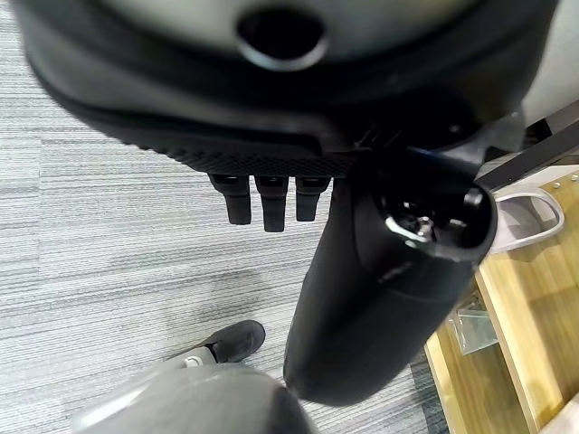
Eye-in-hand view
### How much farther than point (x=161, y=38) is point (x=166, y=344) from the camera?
46.6 cm

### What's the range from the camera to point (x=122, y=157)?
55.7 cm

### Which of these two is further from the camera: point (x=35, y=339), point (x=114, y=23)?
point (x=35, y=339)

